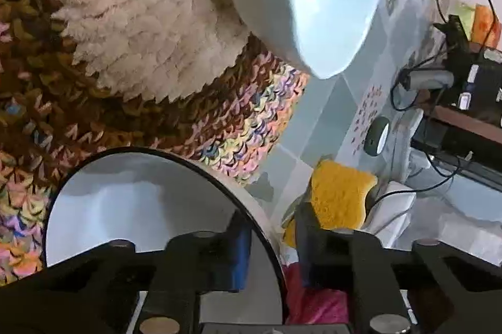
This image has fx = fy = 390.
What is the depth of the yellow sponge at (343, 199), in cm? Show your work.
True size ≈ 5.9 cm
Opposite edges: (311, 189), (364, 206)
Apparent size = sqrt((364 - 311)^2 + (206 - 189)^2) = 56 px
Distance from the camera = focal length * true size / apparent size = 390 * 5.9 / 56 = 41.1 cm
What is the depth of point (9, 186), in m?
0.13
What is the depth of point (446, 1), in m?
0.74
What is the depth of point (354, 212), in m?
0.39
